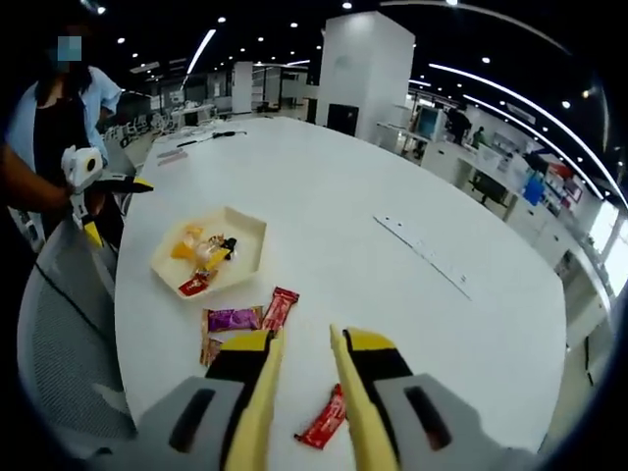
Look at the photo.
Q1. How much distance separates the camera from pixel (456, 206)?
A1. around 59.2cm

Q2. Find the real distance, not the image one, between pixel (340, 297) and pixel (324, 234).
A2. around 15.0cm

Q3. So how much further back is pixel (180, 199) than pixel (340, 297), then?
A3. around 17.1cm

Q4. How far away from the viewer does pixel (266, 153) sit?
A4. around 77.0cm

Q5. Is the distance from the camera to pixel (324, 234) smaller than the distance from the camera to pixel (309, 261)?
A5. no

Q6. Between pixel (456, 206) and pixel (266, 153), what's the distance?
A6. around 75.8cm

